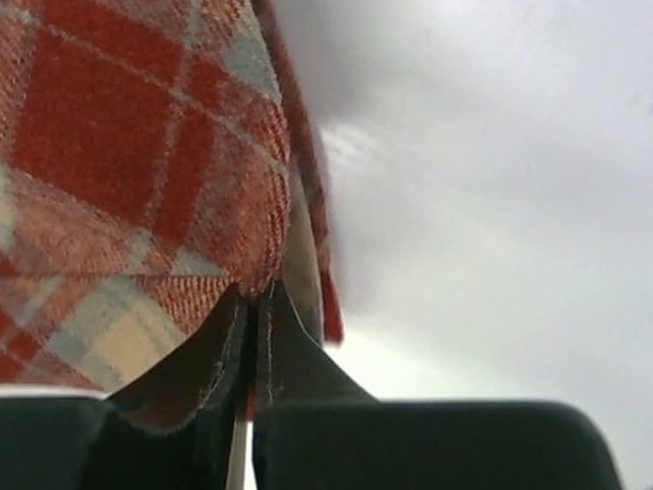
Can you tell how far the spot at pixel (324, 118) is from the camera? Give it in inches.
approximately 7.1in
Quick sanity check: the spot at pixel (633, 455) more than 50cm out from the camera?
no
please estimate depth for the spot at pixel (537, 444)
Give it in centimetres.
approximately 3.3cm
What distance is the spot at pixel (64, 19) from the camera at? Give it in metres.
approximately 0.148m
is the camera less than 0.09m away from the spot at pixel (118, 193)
no
